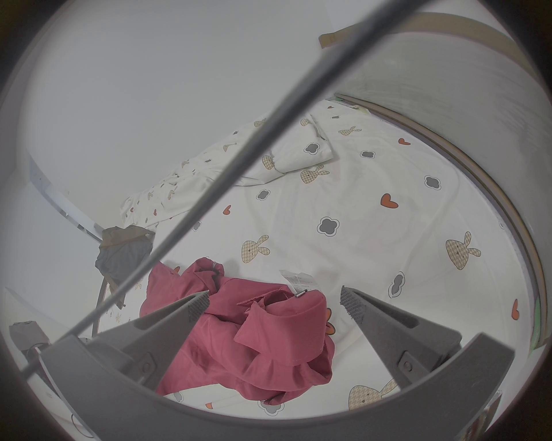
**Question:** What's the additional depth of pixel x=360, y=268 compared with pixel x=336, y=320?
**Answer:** approximately 31 mm

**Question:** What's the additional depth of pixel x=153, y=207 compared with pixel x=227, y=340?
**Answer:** approximately 645 mm

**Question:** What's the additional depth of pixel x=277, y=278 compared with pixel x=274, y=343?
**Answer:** approximately 189 mm

